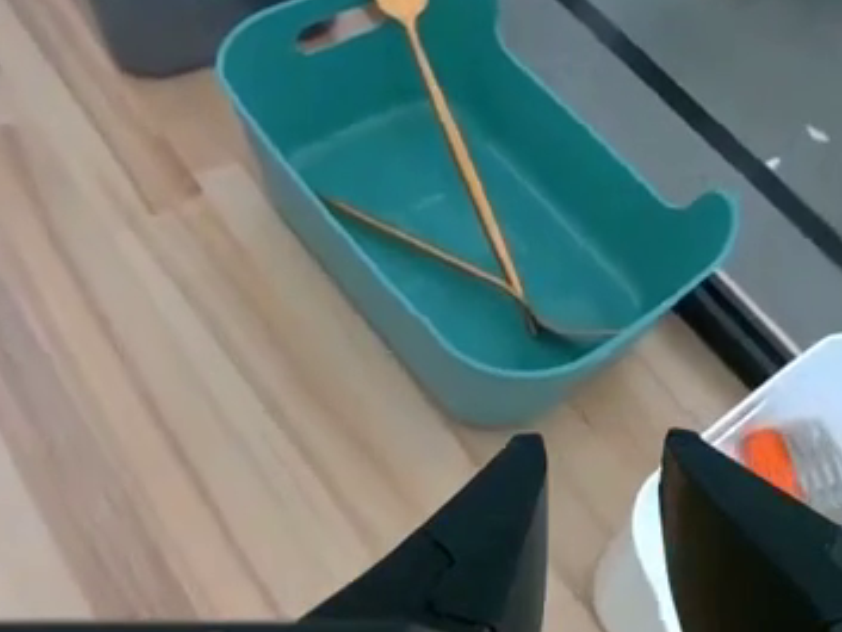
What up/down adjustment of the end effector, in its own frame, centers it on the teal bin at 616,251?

4.3 centimeters down

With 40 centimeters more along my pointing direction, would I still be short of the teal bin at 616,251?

no

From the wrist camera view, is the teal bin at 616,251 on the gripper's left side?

no

